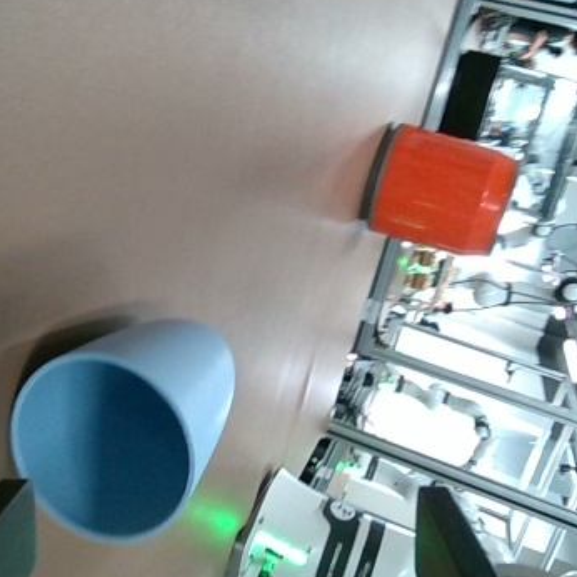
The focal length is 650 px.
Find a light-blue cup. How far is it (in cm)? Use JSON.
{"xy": [119, 421], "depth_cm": 30.3}
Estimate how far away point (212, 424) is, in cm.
27.6
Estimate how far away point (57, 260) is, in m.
0.258
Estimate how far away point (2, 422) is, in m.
0.255
